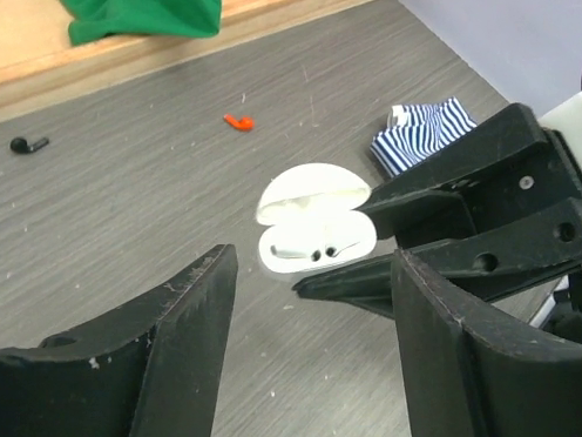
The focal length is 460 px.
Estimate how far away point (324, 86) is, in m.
0.572
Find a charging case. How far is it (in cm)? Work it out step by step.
Location: (316, 234)
Endpoints: (308, 165), (320, 270)
Apparent size = √((320 − 308)² + (270 − 165)²) = 106 px
Actual size ≈ 4.1 cm
Depth = focal length × actual size ÷ apparent size = 460 × 4.1 ÷ 106 = 17.8 cm
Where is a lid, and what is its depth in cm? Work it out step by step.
Location: (313, 187)
Endpoints: (259, 200), (362, 180)
Apparent size = √((362 − 259)² + (200 − 180)²) = 105 px
Actual size ≈ 4.2 cm
Depth = focal length × actual size ÷ apparent size = 460 × 4.2 ÷ 105 = 18.4 cm
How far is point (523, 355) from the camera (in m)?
0.061
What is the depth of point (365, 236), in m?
0.188
